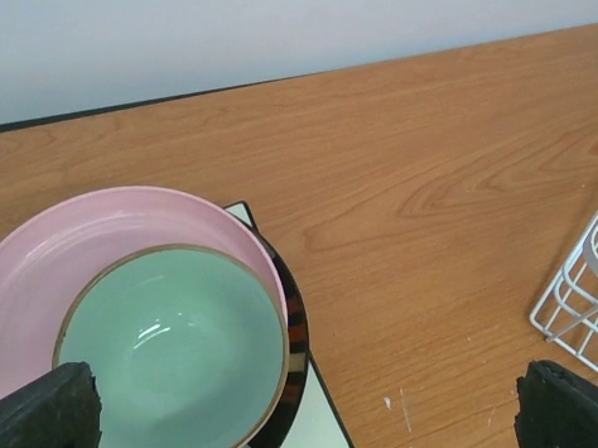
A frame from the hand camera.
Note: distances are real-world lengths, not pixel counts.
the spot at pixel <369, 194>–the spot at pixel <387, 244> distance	5 centimetres
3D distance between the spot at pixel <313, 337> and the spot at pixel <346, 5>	34 centimetres
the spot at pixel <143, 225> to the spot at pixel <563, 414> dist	32 centimetres
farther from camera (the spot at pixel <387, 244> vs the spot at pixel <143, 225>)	the spot at pixel <387, 244>
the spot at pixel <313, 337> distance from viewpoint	37 centimetres
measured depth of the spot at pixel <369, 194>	45 centimetres
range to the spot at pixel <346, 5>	50 centimetres
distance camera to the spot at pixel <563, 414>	8 centimetres
